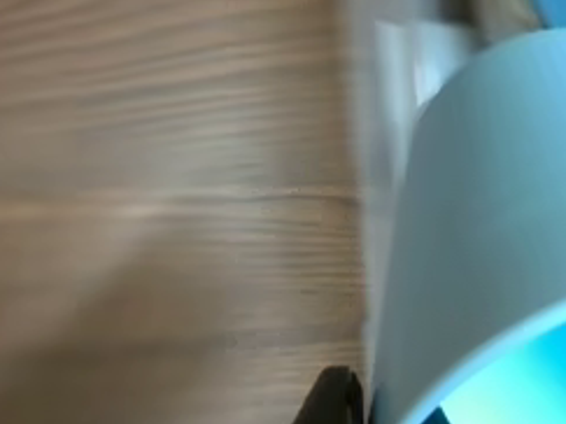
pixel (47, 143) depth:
38 cm
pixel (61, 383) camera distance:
38 cm
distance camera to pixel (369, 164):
42 cm
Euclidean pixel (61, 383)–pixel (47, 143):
11 cm
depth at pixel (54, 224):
38 cm
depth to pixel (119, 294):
38 cm
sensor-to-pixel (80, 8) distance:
39 cm
